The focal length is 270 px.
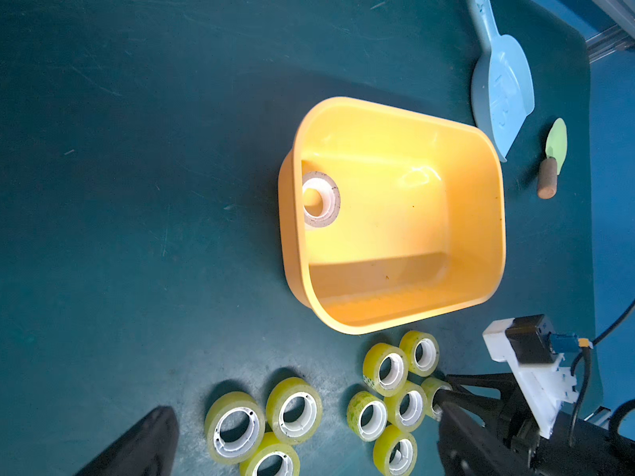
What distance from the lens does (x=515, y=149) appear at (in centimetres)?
43.4

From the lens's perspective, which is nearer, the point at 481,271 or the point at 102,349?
the point at 102,349

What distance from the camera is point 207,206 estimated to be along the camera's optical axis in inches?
8.34

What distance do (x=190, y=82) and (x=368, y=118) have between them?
0.470 ft

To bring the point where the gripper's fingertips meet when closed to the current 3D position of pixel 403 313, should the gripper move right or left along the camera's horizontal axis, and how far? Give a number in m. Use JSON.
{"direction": "right", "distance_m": 0.077}

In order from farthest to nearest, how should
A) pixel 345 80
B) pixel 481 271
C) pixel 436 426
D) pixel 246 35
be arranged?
pixel 436 426, pixel 481 271, pixel 345 80, pixel 246 35

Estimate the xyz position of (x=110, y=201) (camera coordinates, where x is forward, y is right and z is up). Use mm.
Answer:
(182, -144, 24)

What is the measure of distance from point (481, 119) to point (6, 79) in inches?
18.17

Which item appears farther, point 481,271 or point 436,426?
point 436,426

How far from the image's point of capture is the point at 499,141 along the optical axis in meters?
0.397

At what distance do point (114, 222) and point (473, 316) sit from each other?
16.43 inches

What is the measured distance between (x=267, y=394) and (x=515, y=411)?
0.239m

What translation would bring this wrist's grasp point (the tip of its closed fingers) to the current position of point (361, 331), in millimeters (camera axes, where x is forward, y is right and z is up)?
(105, 35, -11)

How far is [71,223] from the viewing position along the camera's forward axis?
17.1cm

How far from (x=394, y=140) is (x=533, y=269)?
365 mm

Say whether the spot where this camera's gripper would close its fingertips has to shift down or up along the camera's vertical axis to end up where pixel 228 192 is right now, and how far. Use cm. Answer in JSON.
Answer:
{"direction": "up", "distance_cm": 9.0}

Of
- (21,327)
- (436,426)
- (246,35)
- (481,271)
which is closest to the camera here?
(21,327)

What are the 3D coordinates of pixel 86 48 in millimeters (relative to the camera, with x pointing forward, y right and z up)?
(181, -156, 119)

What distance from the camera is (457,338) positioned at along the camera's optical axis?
351 millimetres

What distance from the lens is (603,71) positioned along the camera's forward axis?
0.575 metres

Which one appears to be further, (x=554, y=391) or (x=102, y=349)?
(x=554, y=391)

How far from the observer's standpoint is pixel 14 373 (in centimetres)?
15.3

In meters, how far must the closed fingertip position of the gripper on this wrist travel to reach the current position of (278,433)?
0.158

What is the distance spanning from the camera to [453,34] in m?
0.367

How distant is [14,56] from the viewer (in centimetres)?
16.4

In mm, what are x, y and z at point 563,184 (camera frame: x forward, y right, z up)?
(512, 452, 91)

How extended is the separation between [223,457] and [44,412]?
12.0 cm
